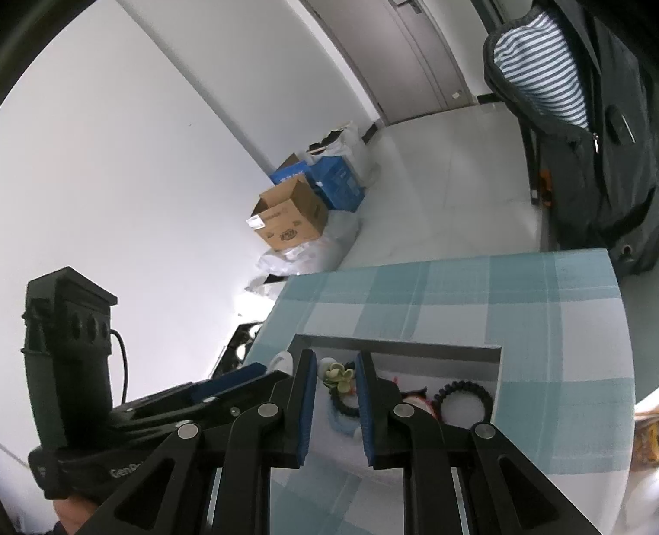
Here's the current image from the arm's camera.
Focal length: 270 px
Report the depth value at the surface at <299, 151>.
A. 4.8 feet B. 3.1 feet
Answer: A.
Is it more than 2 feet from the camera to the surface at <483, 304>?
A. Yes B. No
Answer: B.
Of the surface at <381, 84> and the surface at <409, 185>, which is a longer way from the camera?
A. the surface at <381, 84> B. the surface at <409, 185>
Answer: A.
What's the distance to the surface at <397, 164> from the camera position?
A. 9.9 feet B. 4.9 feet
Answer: B.
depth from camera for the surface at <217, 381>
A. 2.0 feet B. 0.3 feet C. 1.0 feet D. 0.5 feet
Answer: D.
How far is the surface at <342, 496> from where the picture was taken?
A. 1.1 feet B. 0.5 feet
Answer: B.
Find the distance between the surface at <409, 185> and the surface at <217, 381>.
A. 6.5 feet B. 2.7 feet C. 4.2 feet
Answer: C.
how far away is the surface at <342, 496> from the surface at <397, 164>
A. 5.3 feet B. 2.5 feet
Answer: A.
